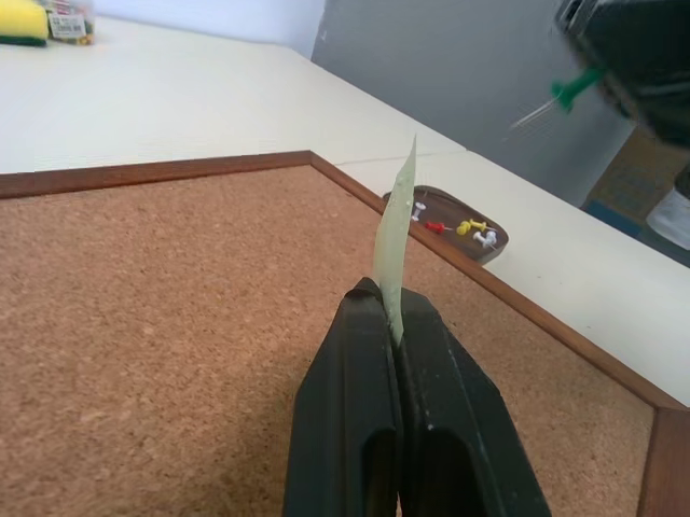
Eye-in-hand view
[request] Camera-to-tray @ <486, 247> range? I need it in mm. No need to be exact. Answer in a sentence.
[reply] Relative to the camera, the tray @ <486, 247> sits at a depth of 303 millimeters.
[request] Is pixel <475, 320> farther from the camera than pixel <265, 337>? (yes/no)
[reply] Yes
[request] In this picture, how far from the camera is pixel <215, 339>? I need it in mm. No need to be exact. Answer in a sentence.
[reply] The estimated depth of pixel <215, 339> from the camera is 151 millimeters.
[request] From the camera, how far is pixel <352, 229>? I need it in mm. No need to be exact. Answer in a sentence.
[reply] Relative to the camera, pixel <352, 229> sits at a depth of 253 millimeters.
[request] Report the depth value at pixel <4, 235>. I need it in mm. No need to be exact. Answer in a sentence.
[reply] Pixel <4, 235> is at a depth of 158 millimeters.
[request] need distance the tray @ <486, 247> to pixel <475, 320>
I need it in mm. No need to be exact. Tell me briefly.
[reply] Straight-line distance, the tray @ <486, 247> to pixel <475, 320>: 100 millimeters.
